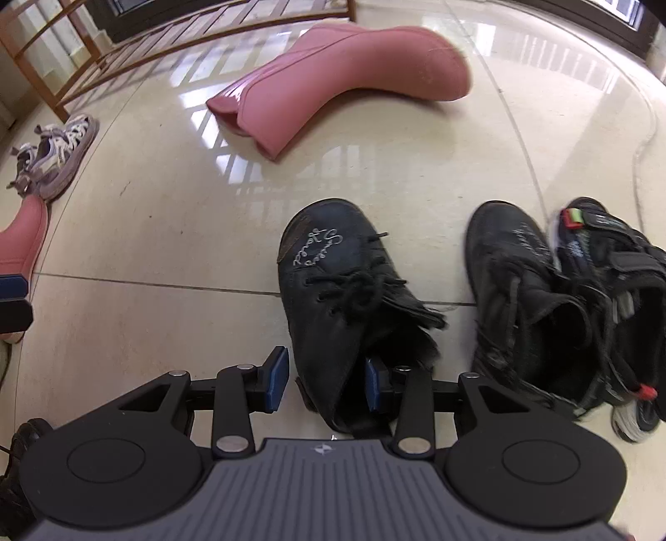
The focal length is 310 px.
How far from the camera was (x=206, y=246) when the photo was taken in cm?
26.2

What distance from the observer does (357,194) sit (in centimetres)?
26.0

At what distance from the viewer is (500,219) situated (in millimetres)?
197

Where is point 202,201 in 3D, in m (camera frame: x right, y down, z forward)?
(-0.121, -0.076, 0.283)

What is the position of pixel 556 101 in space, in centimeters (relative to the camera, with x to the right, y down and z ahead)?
(32.6, -24.9, 28.7)

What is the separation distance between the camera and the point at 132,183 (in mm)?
315

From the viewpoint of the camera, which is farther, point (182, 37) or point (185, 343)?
point (182, 37)

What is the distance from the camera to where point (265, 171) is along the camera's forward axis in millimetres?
285

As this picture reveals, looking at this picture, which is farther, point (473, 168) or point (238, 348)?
point (473, 168)

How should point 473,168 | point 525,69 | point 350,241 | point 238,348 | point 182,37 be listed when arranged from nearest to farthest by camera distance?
point 350,241
point 238,348
point 473,168
point 525,69
point 182,37

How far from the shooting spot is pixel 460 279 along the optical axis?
0.221m

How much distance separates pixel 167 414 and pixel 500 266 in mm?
169

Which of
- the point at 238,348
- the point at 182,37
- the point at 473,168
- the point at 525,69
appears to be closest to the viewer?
the point at 238,348

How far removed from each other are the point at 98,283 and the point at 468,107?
1.494 ft

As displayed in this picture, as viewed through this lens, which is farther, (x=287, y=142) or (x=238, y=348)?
(x=287, y=142)

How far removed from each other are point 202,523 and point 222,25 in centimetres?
65.0

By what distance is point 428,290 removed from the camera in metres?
0.221

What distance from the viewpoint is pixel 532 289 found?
133 millimetres

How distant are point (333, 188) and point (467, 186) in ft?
0.401

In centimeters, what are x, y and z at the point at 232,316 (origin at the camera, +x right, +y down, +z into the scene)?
(-7.2, 2.9, 23.4)

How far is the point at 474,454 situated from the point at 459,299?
0.599 ft

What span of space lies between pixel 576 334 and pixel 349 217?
0.501 feet

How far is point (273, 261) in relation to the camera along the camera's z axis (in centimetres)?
24.7
